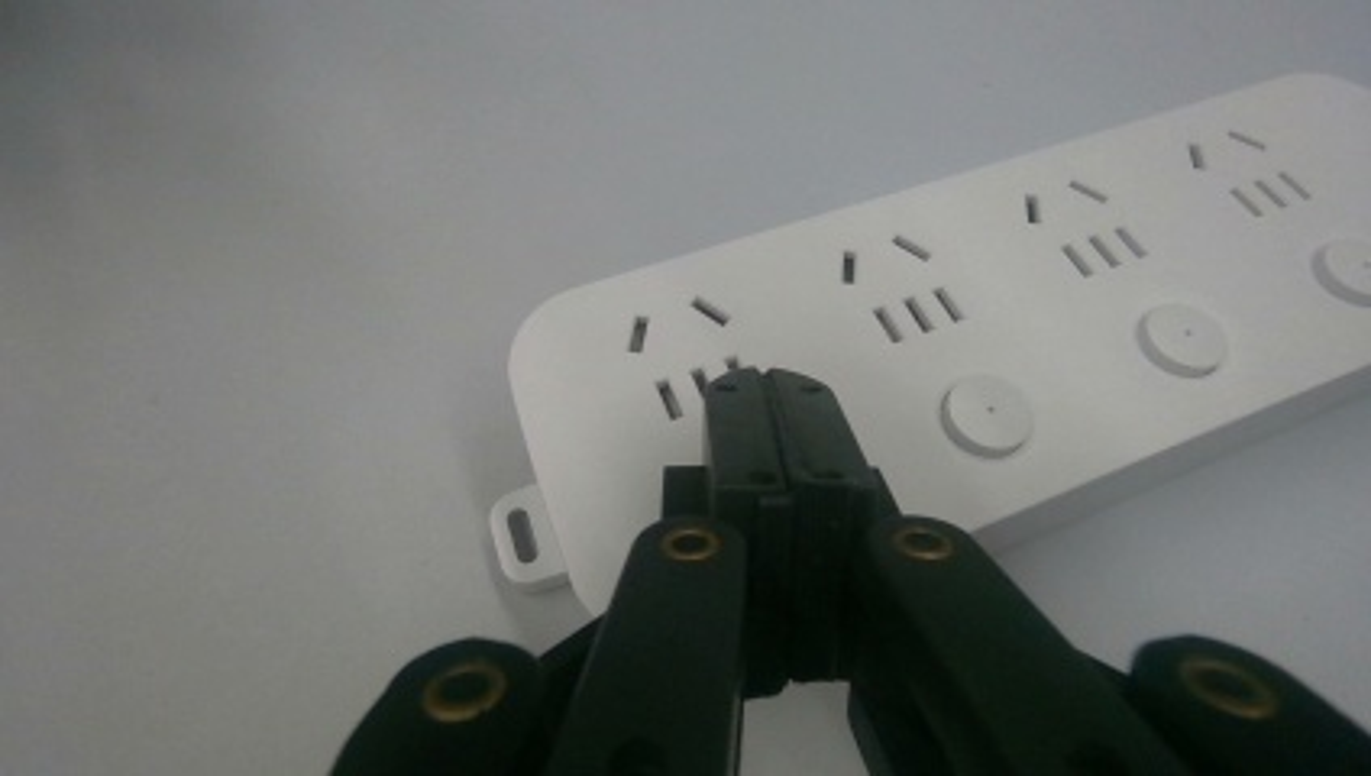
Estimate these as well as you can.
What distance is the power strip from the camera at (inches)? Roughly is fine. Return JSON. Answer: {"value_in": 5}
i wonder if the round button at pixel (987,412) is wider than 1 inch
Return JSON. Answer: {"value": false}
